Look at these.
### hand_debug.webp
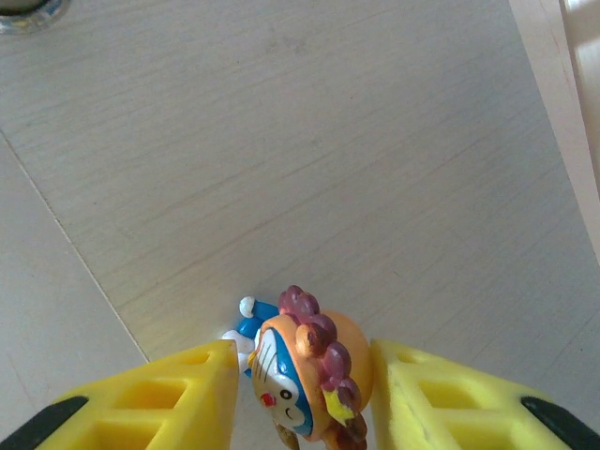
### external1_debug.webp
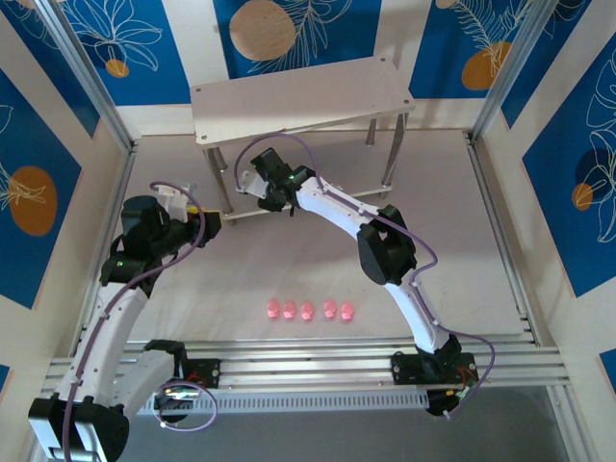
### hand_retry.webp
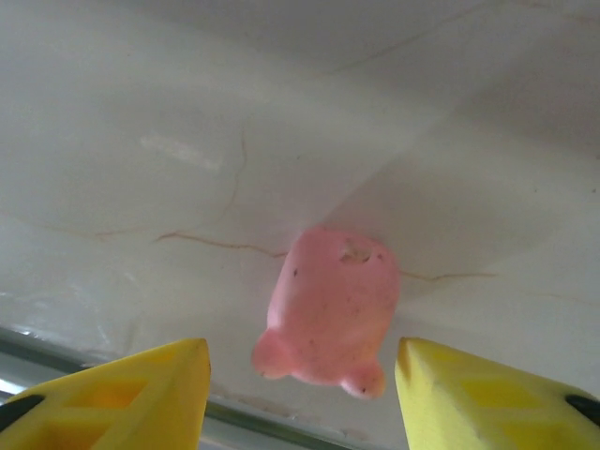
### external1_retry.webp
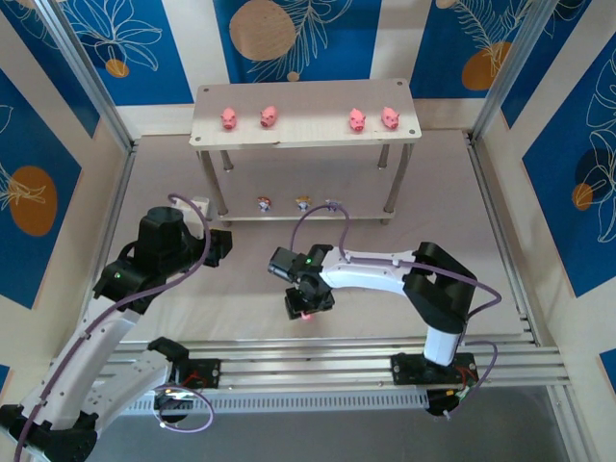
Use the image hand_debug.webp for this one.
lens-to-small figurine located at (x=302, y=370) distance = 0.076 m
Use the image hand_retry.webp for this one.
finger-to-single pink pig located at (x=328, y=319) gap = 0.015 m
